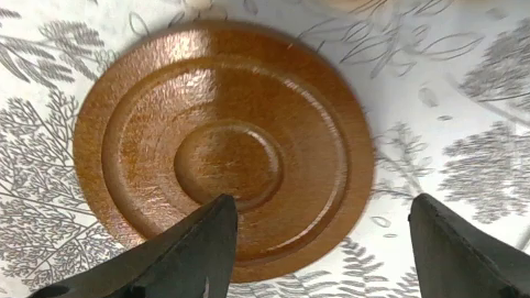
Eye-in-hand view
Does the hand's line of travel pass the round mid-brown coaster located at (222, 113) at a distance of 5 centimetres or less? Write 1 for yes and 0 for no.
1

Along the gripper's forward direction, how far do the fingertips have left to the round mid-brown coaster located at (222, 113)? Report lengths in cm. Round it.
4 centimetres

